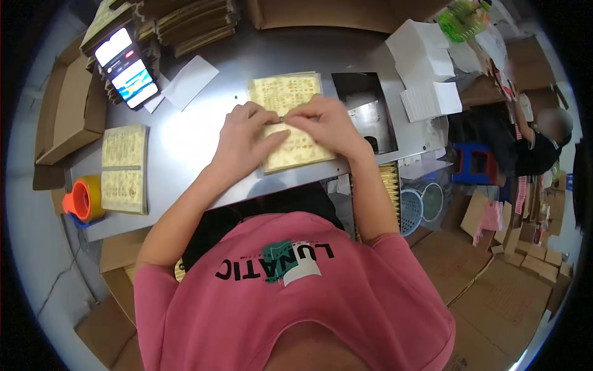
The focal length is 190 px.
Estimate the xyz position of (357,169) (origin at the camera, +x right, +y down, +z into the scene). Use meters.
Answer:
(0.094, -0.026, 0.283)

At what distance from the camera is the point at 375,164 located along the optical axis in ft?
0.939

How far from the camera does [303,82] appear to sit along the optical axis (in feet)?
0.949

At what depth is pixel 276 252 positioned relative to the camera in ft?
0.929

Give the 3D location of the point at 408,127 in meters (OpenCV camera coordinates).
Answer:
(0.299, -0.159, 0.431)

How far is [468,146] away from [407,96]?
1.782 m

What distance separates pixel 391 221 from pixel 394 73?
1.266ft

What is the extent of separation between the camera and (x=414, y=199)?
101.2 centimetres

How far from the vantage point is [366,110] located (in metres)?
0.481

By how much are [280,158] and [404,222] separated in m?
1.002

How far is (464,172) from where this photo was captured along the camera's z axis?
1293mm

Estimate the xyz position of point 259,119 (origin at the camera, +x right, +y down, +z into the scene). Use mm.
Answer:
(-53, -95, 253)

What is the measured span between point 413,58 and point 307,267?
1.450 ft

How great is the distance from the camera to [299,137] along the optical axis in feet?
0.950

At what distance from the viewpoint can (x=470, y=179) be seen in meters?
1.308

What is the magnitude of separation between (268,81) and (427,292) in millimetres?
380

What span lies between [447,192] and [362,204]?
156.5cm

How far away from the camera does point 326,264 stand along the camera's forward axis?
0.235 m
